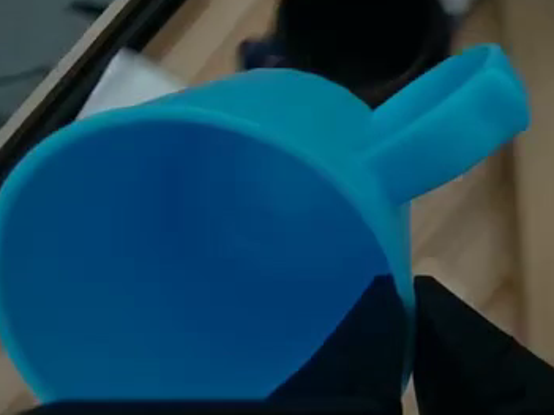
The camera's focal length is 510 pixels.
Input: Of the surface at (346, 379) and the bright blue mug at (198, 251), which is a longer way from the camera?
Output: bright blue mug at (198, 251)
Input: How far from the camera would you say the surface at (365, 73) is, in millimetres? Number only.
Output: 260
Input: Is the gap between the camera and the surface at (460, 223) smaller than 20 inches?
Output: yes
